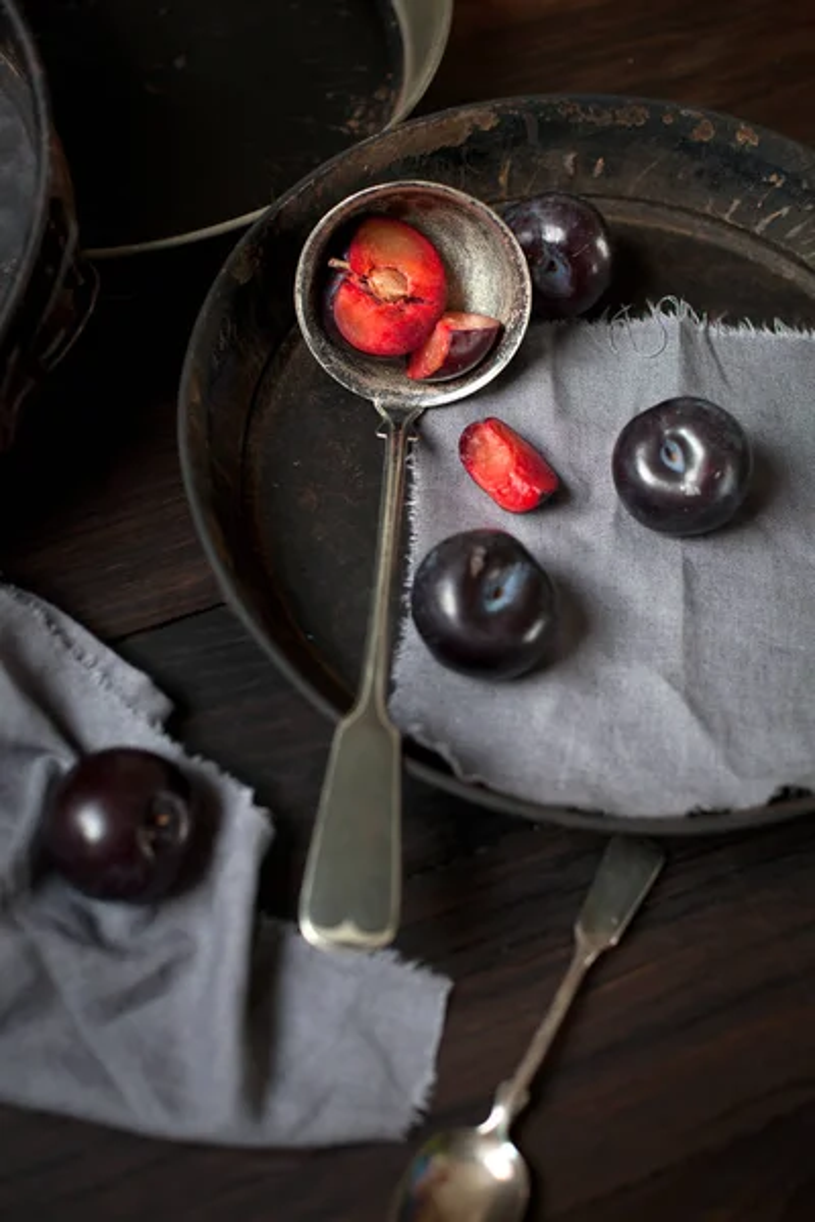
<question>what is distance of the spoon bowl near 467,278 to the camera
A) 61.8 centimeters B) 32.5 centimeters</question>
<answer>A) 61.8 centimeters</answer>
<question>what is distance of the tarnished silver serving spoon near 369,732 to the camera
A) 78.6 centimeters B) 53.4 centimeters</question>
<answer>B) 53.4 centimeters</answer>
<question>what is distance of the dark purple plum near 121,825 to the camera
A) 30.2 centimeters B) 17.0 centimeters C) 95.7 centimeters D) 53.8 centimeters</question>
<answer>D) 53.8 centimeters</answer>
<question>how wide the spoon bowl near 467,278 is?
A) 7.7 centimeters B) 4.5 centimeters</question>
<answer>A) 7.7 centimeters</answer>
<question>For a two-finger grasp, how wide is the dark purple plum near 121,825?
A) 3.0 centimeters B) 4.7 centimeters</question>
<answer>B) 4.7 centimeters</answer>
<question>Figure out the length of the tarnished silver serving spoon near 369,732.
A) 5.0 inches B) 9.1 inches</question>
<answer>B) 9.1 inches</answer>
